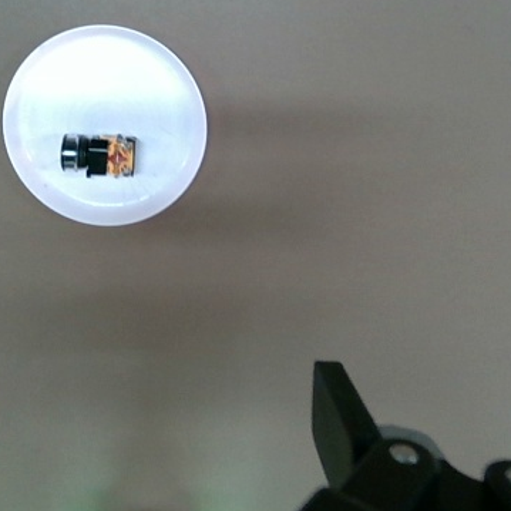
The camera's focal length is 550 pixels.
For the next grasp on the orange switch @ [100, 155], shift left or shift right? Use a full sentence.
Relative to the gripper, the orange switch @ [100, 155] is on the left.
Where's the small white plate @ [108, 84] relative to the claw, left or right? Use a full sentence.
For alignment with the small white plate @ [108, 84], the direction of travel is left.
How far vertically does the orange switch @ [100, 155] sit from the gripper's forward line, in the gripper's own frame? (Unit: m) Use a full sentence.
The end-effector-frame vertical offset from the gripper line to the orange switch @ [100, 155] comes out to 0.04 m up.
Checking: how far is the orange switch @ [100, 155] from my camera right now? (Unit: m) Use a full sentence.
Looking through the camera, the orange switch @ [100, 155] is about 0.49 m away.
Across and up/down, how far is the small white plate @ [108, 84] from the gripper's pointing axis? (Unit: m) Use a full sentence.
The in-plane displacement from the gripper axis to the small white plate @ [108, 84] amounts to 0.06 m left and 0.10 m up.
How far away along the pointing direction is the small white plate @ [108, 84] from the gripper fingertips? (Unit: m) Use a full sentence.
Along the tool axis, the small white plate @ [108, 84] sits beyond the tool tip by 0.36 m.
